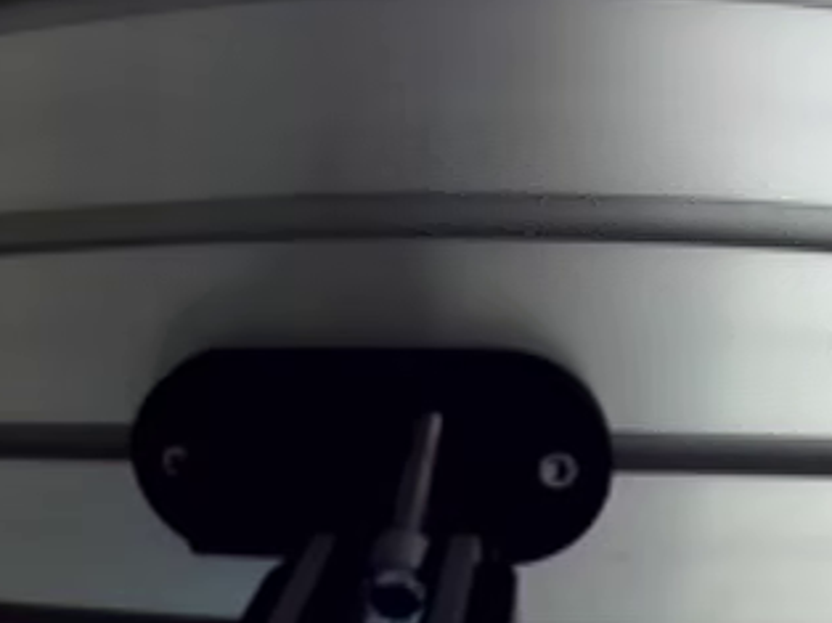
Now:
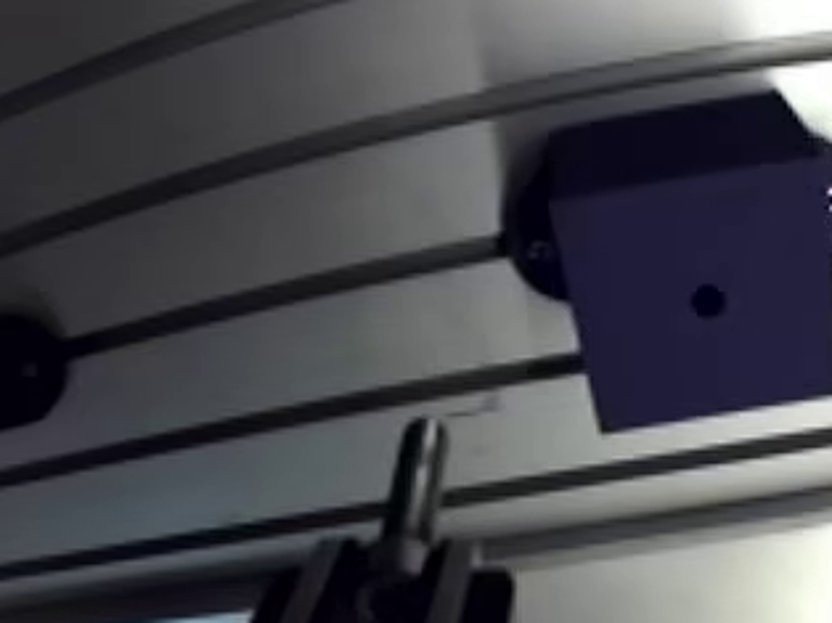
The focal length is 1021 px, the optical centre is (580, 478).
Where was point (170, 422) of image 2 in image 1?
[744, 622]
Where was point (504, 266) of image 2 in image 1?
out of view
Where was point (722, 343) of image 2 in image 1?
out of view
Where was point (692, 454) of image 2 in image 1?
out of view
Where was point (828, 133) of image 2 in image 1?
out of view
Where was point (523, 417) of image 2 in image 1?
out of view
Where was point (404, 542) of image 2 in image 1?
on the gripper
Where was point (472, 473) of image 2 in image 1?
out of view
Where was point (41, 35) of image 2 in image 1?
out of view
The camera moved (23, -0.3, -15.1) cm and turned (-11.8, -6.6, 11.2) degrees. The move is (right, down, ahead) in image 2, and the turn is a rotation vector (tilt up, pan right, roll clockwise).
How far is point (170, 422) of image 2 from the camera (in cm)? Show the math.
Same point in image 1: (744, 622)
Lens distortion: too large to triangulate
Estimated depth ≈ 38.2 cm
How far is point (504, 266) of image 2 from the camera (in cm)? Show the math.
Same point in image 1: out of view, so can't triangulate
Estimated depth ≈ 34.5 cm
